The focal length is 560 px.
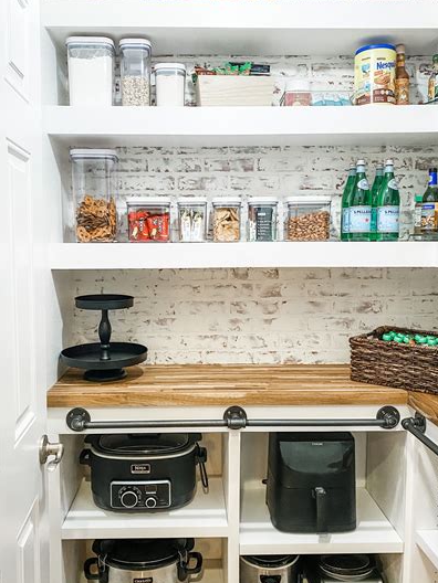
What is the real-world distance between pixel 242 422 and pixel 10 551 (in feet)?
2.77

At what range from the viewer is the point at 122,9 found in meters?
1.89

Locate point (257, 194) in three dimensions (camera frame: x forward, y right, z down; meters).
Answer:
(2.23, 0.15, -0.39)

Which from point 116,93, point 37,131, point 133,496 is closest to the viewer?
point 37,131

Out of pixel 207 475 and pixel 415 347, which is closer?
pixel 415 347

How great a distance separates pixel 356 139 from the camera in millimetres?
2092

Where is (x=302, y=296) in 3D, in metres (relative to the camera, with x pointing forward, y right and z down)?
(2.27, 0.34, 0.02)

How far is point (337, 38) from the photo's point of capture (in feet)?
6.68

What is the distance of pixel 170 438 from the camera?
2028 millimetres

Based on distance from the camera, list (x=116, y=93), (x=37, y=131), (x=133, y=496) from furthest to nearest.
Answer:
(x=116, y=93)
(x=133, y=496)
(x=37, y=131)

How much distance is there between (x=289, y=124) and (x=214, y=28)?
16.5 inches

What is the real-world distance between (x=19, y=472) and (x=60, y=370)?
816 mm

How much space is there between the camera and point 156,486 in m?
1.85

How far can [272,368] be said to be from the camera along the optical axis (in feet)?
7.17

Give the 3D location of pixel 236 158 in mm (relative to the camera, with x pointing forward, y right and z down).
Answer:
(2225, 68, -532)

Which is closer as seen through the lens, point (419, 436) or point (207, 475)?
point (419, 436)

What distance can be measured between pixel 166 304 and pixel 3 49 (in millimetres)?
1235

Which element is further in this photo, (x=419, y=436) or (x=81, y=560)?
(x=81, y=560)

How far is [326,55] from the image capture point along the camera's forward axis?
7.31 feet

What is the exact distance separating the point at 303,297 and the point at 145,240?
27.7 inches

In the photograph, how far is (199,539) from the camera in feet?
7.48

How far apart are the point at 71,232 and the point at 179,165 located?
0.51 metres

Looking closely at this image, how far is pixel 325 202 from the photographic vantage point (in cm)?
202
